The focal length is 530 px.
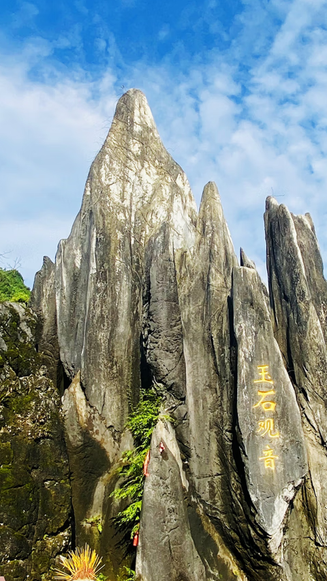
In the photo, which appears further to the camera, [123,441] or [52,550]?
[123,441]

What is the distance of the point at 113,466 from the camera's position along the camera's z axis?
1057 cm

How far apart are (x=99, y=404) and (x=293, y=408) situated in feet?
13.1

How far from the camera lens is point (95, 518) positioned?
9.83 meters

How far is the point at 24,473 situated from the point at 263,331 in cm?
484

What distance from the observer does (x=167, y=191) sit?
13.7 m

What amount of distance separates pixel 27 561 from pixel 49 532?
569mm

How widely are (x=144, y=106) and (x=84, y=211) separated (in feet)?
12.5

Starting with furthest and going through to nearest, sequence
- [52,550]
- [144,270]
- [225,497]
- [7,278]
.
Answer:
[7,278]
[144,270]
[225,497]
[52,550]

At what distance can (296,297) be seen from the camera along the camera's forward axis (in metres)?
10.3

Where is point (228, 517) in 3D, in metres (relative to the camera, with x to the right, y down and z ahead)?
(1.18, 4.11, 9.52)

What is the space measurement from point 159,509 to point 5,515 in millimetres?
2409

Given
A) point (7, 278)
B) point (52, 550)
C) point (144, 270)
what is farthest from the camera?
point (7, 278)

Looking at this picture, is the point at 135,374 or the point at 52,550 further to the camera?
the point at 135,374

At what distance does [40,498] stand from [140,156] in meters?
8.94

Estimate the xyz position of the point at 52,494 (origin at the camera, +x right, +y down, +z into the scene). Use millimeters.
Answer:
(-1794, 3295, 8543)

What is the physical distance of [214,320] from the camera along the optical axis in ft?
35.9

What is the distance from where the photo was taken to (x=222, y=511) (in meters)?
9.63

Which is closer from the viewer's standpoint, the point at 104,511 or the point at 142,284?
the point at 104,511

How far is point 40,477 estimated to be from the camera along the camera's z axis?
854 centimetres

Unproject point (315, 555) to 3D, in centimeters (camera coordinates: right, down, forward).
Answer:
(261, 456, 898)

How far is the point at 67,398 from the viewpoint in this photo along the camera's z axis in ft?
36.4

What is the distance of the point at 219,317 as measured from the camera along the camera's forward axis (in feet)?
35.9
